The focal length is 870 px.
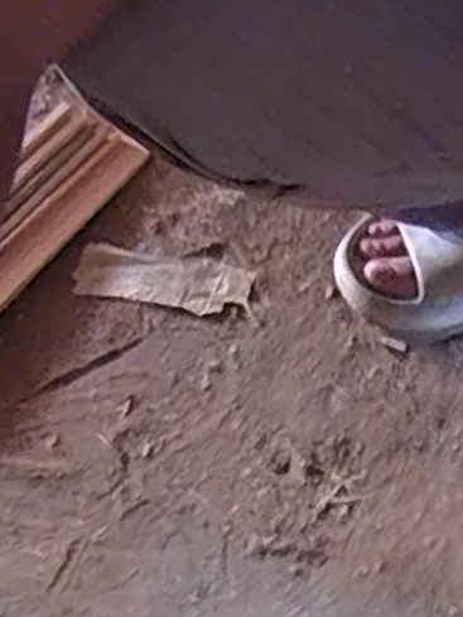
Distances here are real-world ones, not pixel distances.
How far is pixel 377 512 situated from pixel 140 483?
0.556ft

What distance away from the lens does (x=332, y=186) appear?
436mm

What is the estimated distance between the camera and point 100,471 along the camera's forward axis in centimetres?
62.6

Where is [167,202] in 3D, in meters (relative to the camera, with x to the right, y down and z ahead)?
(-0.058, -0.095, 0.783)

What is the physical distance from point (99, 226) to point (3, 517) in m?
0.274

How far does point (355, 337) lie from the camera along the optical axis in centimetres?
68.3

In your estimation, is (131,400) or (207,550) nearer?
(207,550)

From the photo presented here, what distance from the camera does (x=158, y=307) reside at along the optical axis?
2.339 ft

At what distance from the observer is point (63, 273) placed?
72.8 centimetres

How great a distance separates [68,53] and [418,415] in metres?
0.389

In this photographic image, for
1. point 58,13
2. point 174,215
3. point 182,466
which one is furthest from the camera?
point 174,215

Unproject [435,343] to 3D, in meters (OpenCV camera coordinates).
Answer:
(0.159, 0.028, 0.675)

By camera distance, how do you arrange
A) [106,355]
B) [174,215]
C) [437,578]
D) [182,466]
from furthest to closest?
[174,215] → [106,355] → [182,466] → [437,578]

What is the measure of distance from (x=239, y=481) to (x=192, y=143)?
0.283 metres

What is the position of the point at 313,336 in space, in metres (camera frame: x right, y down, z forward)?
(0.065, 0.022, 0.689)

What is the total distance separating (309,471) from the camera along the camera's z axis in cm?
61.6

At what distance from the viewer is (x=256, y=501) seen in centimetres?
60.5

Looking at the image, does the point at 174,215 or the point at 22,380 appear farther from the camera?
the point at 174,215

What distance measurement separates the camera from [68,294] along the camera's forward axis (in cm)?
71.7

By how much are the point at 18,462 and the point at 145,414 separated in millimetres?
101

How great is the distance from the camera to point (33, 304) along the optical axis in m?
0.710

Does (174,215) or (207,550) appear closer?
(207,550)

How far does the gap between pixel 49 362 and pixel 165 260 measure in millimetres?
132
